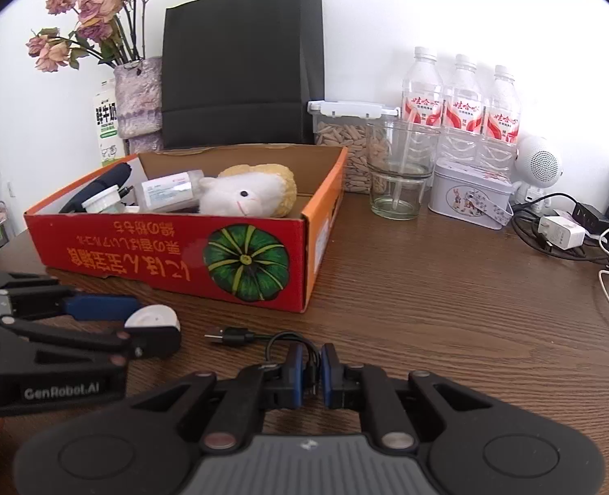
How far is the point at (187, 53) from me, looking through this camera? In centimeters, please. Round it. 38 cm or so.
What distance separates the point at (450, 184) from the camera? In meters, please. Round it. Around 0.34 m.
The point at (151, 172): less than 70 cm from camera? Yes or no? Yes.
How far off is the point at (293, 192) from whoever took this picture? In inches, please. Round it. 12 in, roughly.
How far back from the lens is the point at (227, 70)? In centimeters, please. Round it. It's 38 cm away.
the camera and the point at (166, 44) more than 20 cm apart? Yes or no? Yes.
